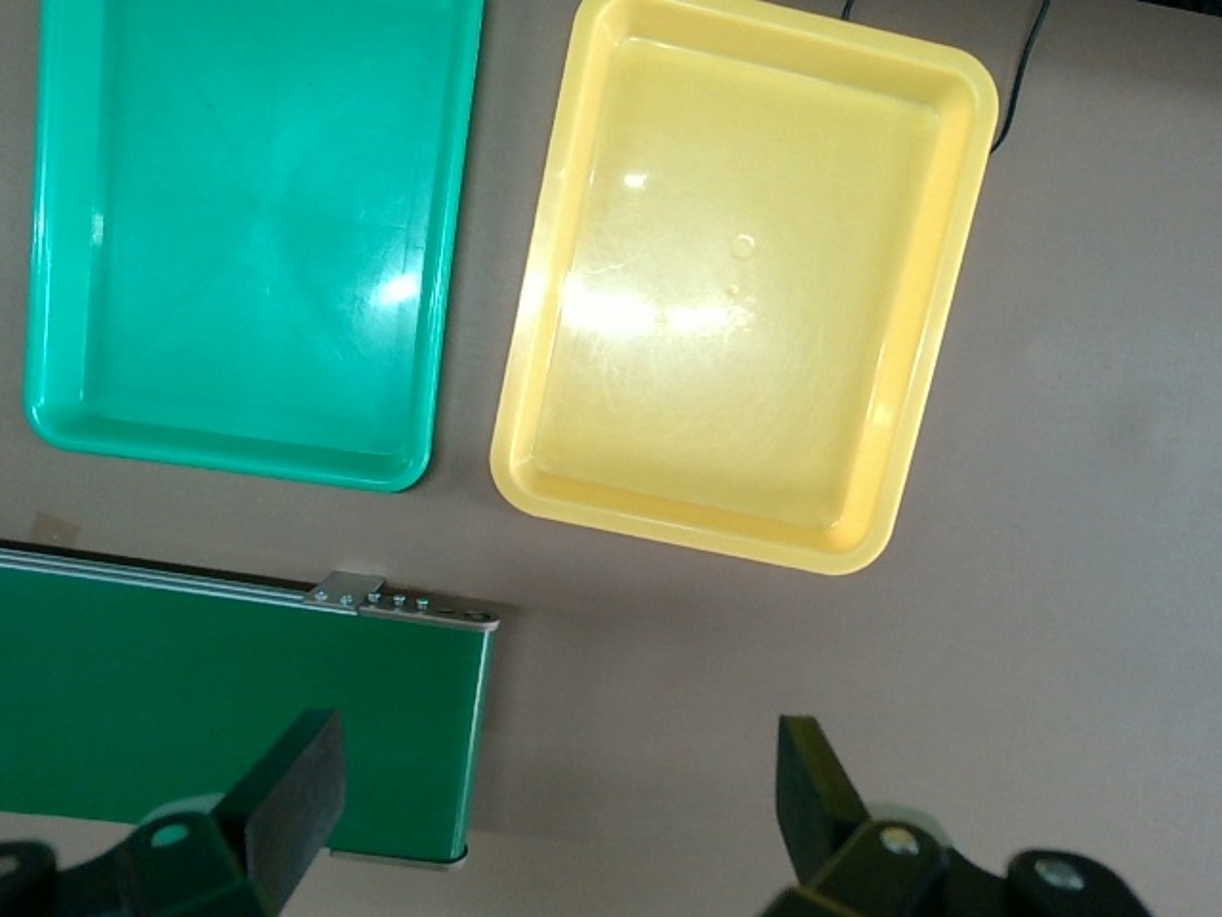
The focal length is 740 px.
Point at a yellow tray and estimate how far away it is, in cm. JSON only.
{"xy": [736, 308], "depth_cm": 48.6}
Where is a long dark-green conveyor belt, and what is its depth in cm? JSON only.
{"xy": [193, 709], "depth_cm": 43.6}
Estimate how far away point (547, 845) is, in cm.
53.0
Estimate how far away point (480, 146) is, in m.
0.470
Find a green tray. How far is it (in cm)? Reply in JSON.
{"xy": [239, 230], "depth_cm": 47.1}
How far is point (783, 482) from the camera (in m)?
0.502
